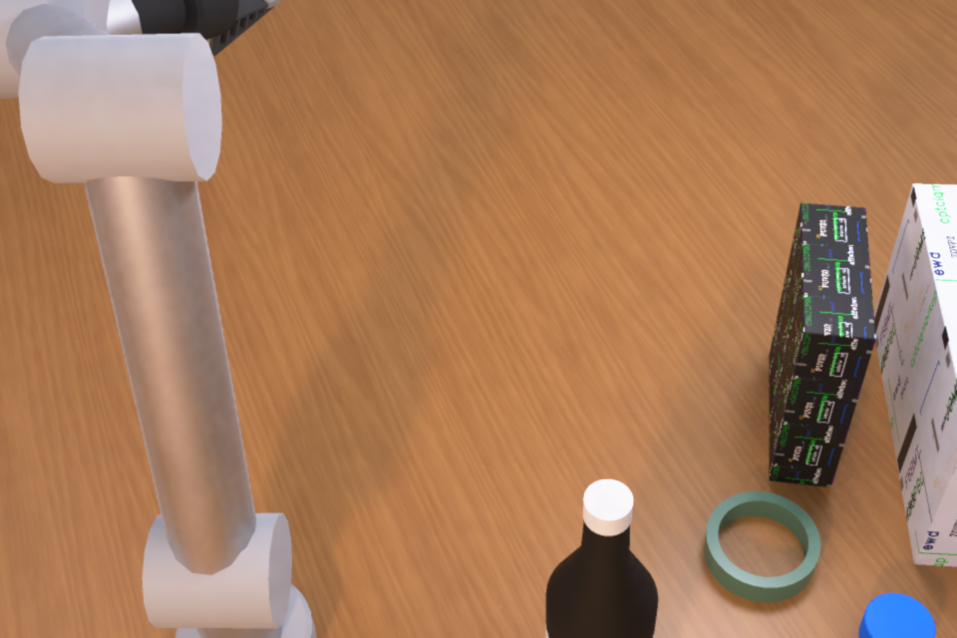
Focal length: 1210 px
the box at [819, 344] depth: 0.961 meters
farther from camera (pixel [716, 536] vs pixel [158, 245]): pixel [716, 536]
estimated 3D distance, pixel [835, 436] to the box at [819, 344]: 0.119 meters
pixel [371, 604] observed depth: 1.034 meters
